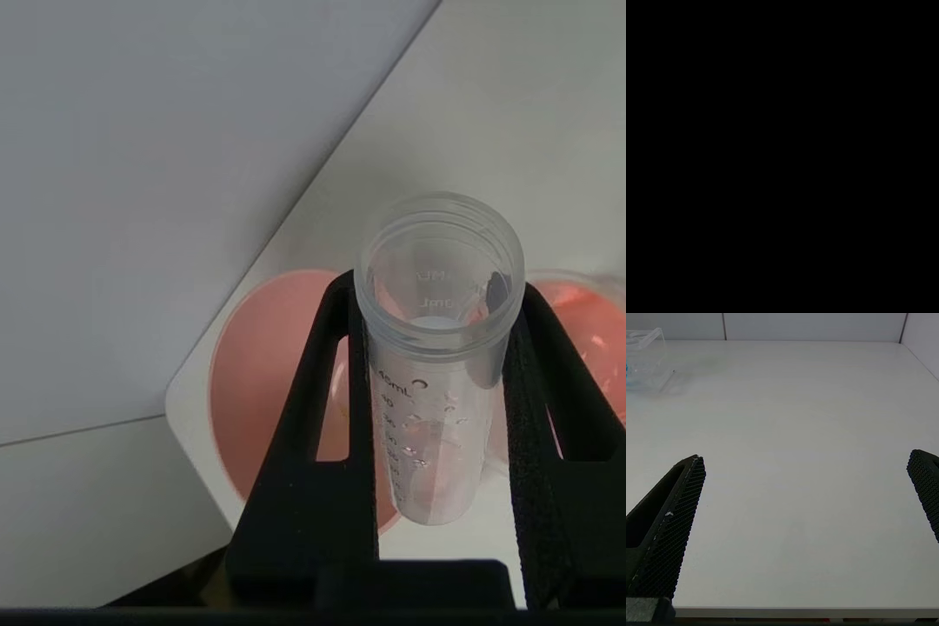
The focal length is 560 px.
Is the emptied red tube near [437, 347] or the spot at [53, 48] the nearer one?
The emptied red tube near [437, 347], it seems.
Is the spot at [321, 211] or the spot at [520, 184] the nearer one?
The spot at [520, 184], it seems.
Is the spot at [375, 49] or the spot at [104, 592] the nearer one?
The spot at [375, 49], it seems.
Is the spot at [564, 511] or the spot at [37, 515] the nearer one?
The spot at [564, 511], it seems.
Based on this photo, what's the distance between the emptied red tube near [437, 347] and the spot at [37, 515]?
About 19.4 in.
